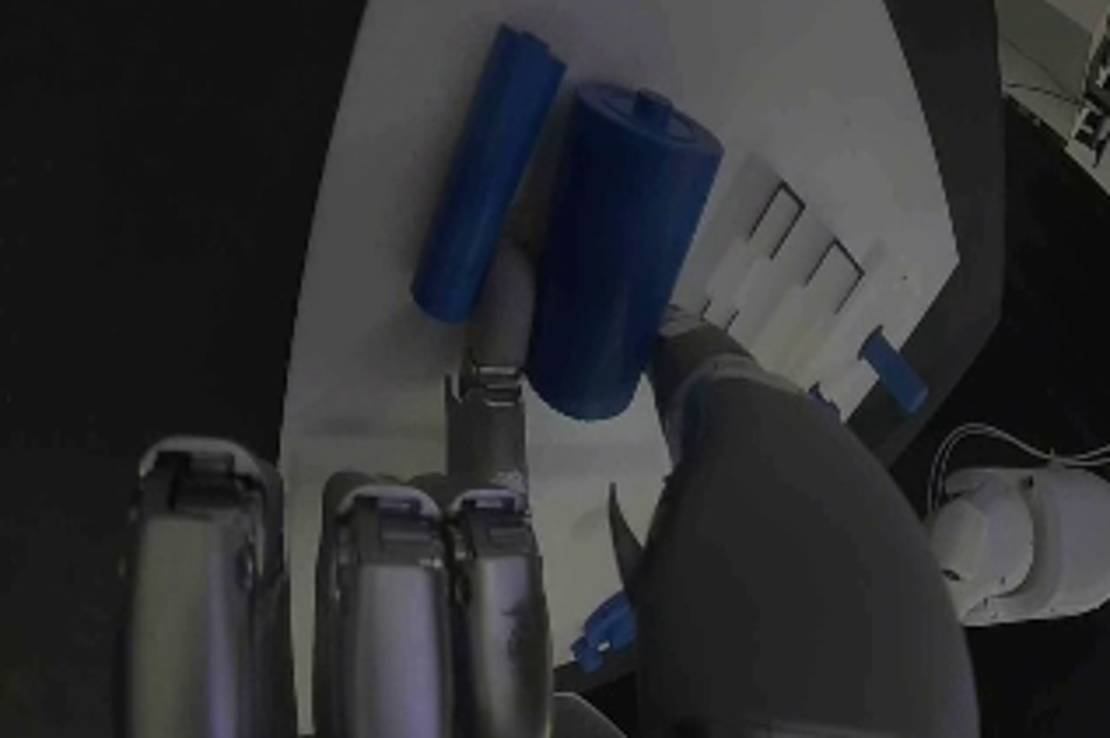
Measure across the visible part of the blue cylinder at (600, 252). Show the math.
Physical size ≈ 2.9 cm
Endpoints: (547, 241), (678, 269)
Size in the image = √((678 - 547)² + (269 - 241)²) = 134 px
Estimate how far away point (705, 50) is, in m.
0.103
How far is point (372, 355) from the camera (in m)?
0.118
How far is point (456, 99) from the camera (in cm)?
8.9
